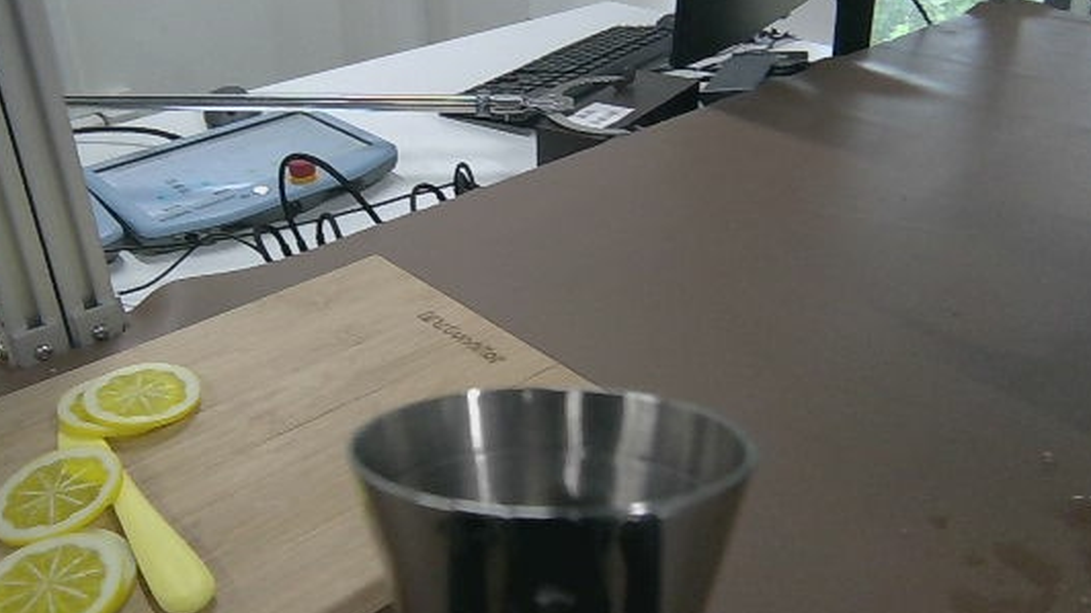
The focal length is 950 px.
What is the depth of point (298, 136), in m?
1.103
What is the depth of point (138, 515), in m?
0.406
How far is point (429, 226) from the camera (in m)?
0.708
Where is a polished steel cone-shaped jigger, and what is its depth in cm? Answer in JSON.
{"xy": [552, 521], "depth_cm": 12.1}
